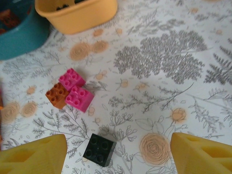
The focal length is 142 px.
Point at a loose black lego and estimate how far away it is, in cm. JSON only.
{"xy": [99, 149], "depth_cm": 17.9}
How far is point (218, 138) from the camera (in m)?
0.17
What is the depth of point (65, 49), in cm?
29.5
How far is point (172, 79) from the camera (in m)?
0.22
